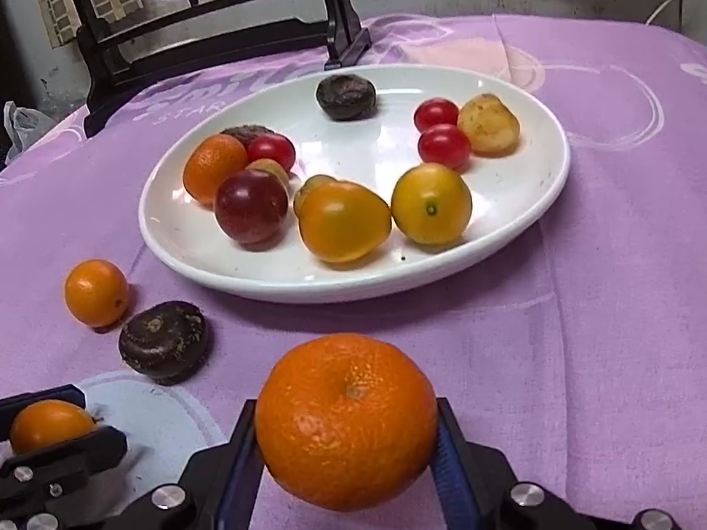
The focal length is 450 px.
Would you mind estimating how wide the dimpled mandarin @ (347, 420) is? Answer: approximately 4.4 cm
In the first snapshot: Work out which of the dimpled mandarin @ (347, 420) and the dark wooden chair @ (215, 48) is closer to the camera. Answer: the dimpled mandarin
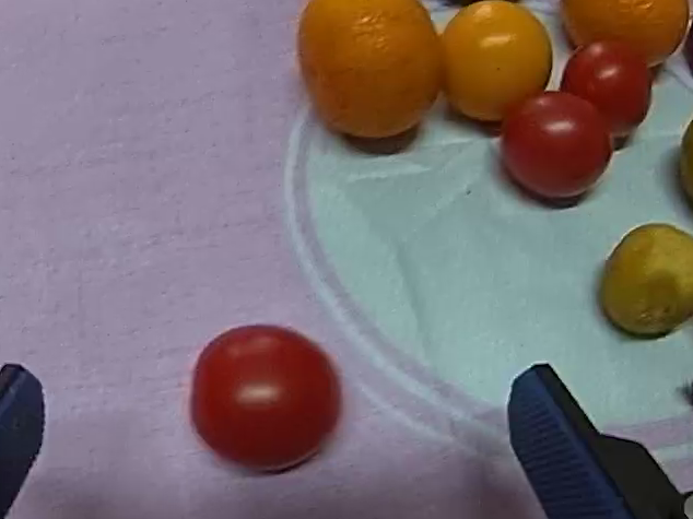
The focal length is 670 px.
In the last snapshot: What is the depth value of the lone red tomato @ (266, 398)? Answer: approximately 12.1 cm
